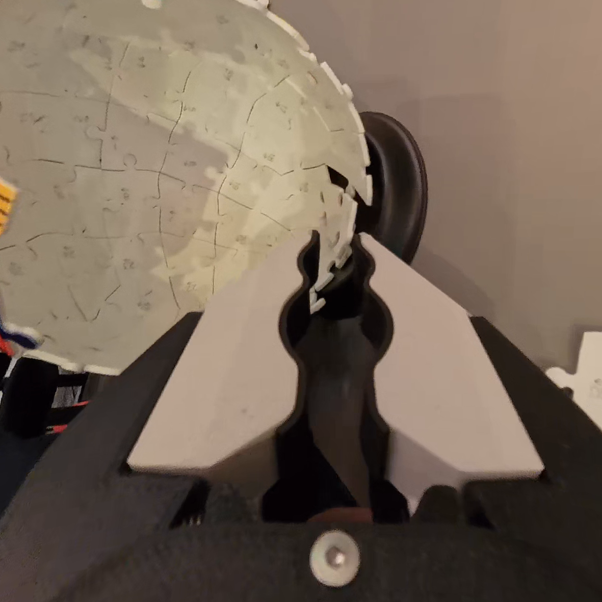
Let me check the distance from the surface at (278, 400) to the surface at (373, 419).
roughly 0.02 m
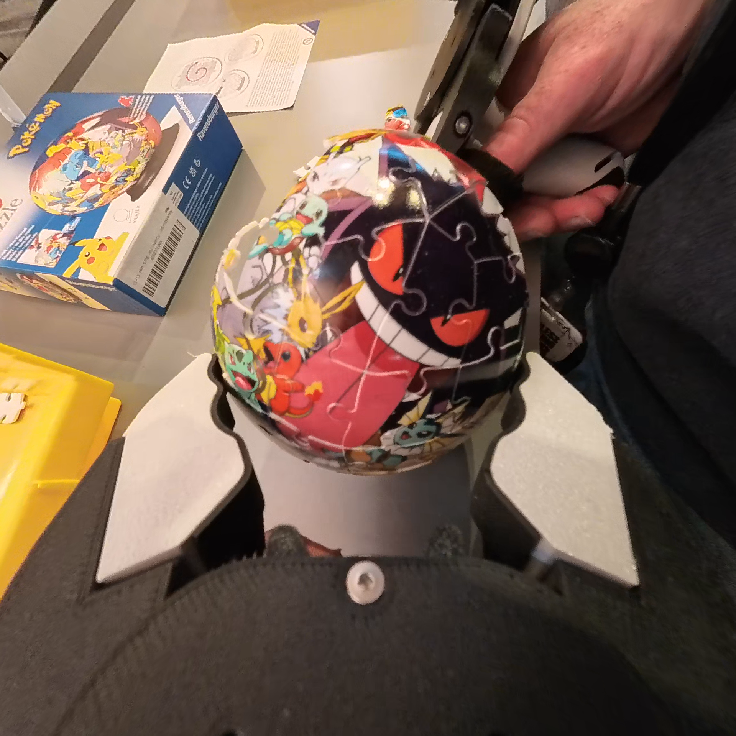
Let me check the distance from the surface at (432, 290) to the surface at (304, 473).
roughly 0.16 m
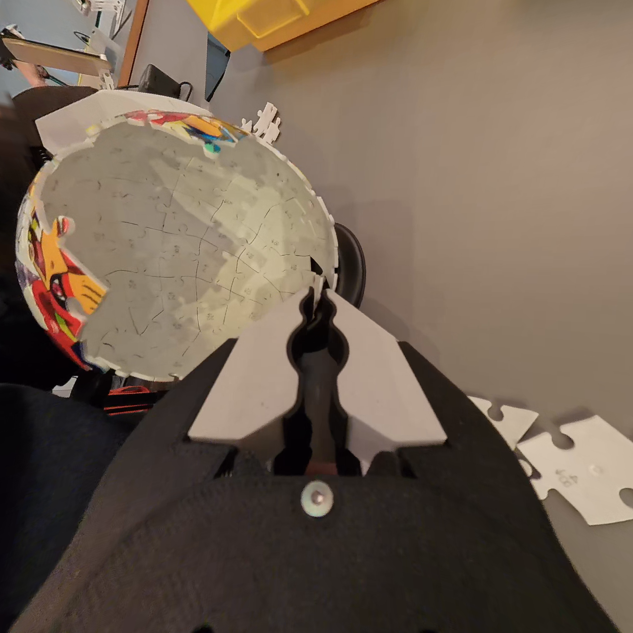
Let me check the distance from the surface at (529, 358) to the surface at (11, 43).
roughly 1.37 m
